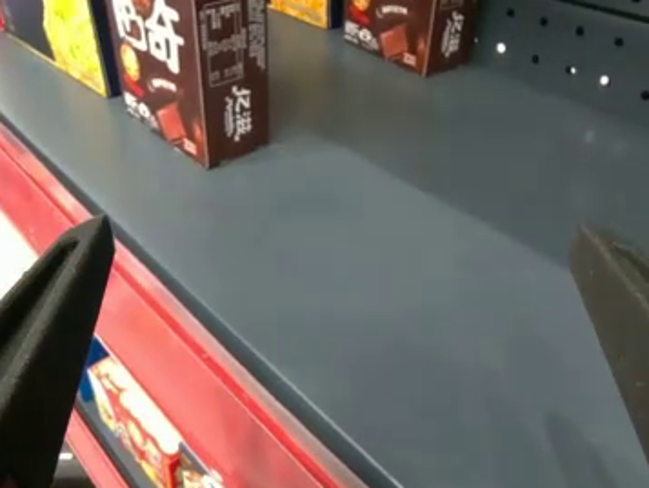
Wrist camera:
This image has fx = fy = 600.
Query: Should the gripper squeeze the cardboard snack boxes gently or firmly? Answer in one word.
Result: Gently
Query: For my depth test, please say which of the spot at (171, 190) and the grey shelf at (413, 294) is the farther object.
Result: the spot at (171, 190)
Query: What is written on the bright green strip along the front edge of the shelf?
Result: The strip along the front edge of the shelf is red, not green, and no writing can be seen on it.
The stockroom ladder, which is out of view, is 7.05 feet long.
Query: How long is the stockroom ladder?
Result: The stockroom ladder is 7.05 feet long.
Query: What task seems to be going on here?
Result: The gripper seems to be picking up or placing packaged goods on a store shelf.
